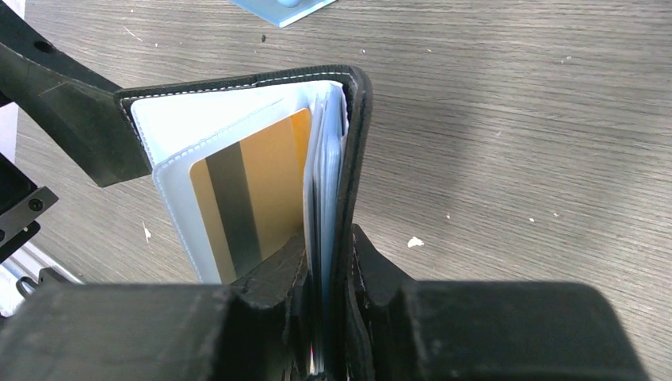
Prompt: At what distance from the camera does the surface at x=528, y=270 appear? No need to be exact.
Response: 19 cm.

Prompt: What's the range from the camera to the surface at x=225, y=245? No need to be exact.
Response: 12 cm.

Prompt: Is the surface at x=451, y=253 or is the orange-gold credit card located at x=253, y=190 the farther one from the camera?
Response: The surface at x=451, y=253.

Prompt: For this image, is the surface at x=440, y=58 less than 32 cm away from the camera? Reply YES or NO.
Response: YES.

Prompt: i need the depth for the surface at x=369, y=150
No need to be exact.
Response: 23 cm.

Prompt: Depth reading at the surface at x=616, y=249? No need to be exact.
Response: 17 cm.

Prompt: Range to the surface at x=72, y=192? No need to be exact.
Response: 42 cm.

